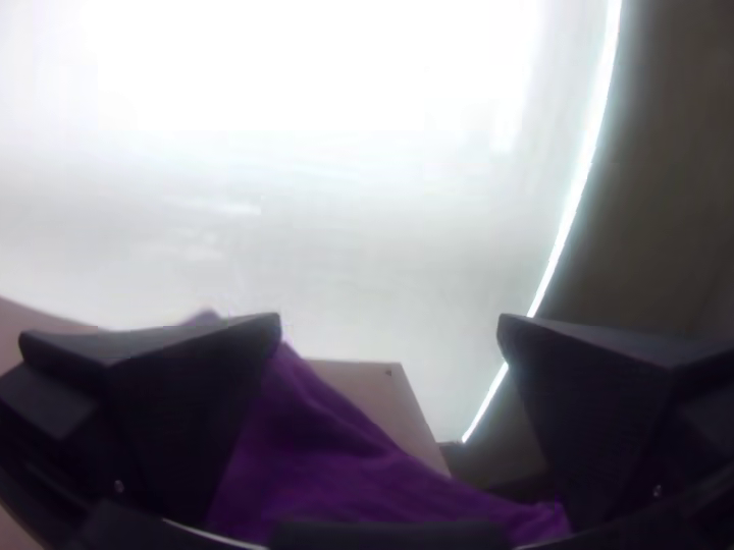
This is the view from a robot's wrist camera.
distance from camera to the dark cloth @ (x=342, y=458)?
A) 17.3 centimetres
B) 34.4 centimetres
A
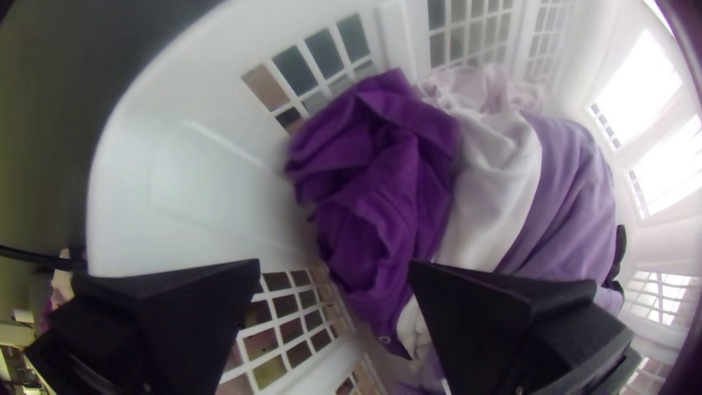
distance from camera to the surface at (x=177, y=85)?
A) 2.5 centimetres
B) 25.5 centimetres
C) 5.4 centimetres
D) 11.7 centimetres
D
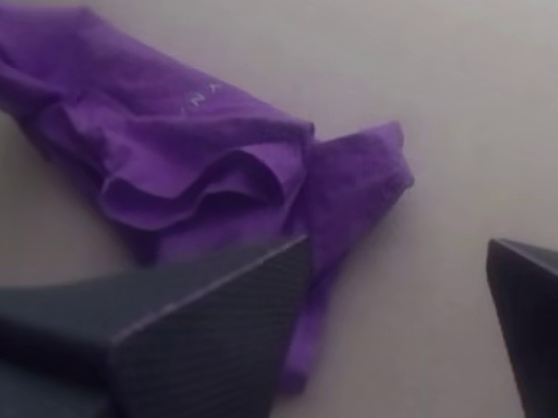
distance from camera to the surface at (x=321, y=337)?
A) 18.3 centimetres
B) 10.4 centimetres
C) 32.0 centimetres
C
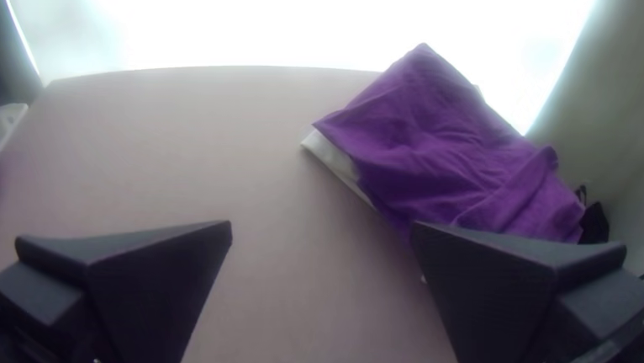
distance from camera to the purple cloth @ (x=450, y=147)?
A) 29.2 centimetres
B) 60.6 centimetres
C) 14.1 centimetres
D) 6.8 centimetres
A
